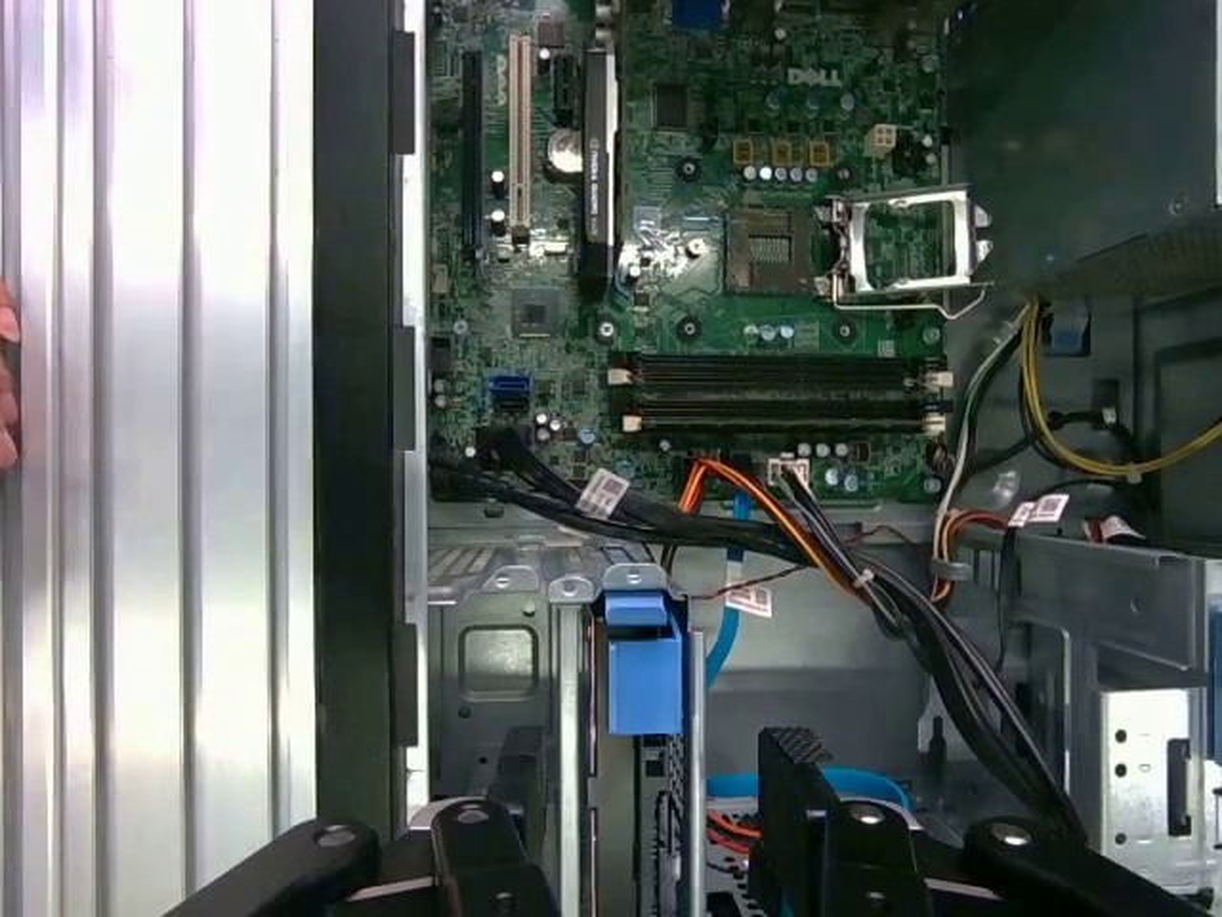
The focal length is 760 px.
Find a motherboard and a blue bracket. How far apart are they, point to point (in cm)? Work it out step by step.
Motherboard: pixel (642, 157), depth ≈ 35.3 cm
Blue bracket: pixel (642, 629), depth ≈ 21.5 cm
Offset in the image plane ≈ 19.1 cm
Depth offset = 35.3 - 21.5 = 13.8 cm
Total distance = √(offset in the image plane² + depth offset²) = √(19.1² + 13.8²) = 23.6 cm
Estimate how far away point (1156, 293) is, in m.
0.33
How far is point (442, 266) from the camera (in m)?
0.34
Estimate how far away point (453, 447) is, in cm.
34.2
